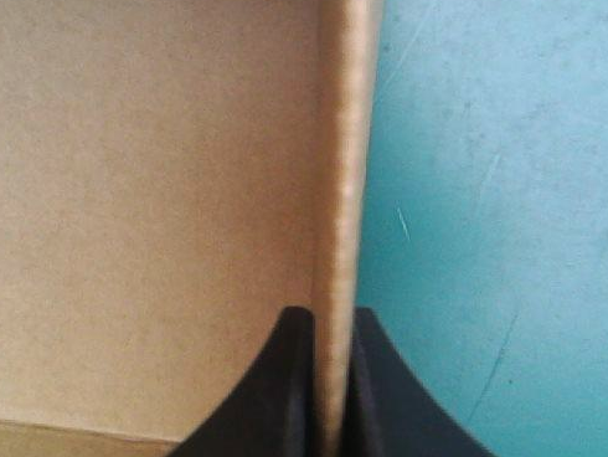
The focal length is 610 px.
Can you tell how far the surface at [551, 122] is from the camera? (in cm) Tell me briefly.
Its depth is about 18.7 centimetres.

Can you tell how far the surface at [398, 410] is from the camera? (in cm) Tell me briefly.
Its depth is about 8.4 centimetres.

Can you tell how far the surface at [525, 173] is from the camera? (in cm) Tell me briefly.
Its depth is about 19.1 centimetres.

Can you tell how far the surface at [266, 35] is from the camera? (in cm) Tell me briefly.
Its depth is about 18.3 centimetres.

